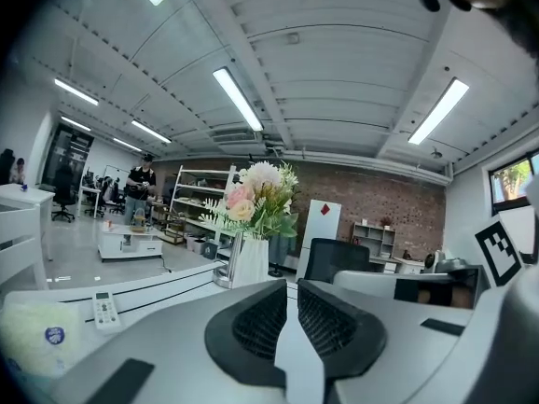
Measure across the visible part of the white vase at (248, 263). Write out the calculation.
Physical size ≈ 6.1 cm
Endpoints: (237, 263), (268, 263)
Size in pixels = 268 - 237 = 31 px
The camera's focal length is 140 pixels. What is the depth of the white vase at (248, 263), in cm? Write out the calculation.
Distance = focal length × physical size / size in pixels = 140 × 6.1 / 31 = 27.5 cm
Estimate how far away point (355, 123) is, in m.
2.008
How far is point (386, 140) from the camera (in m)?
1.975
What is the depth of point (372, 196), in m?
2.668
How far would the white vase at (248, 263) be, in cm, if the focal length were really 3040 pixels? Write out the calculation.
Distance = focal length × physical size / size in pixels = 3040 × 6.1 / 31 = 598.2 cm
